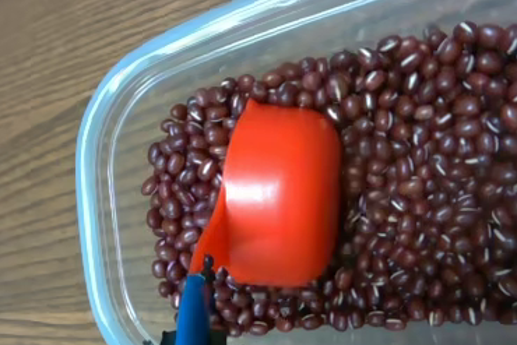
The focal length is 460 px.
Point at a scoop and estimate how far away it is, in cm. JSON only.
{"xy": [270, 231], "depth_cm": 13.4}
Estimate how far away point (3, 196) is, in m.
0.284
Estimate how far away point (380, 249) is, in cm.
14.7
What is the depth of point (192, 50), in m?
0.141
